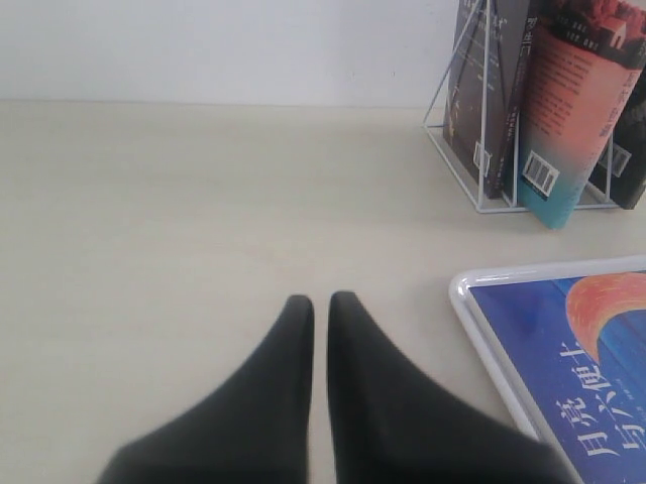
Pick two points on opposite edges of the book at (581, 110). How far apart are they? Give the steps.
Actual size ~ 8.6 cm
Opposite edges: (524, 101), (617, 117)
Size in the image = sqrt((617 - 524)**2 + (117 - 101)**2) = 94 px
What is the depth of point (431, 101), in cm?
68.2
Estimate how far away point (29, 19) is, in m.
0.599
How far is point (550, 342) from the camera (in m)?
0.341
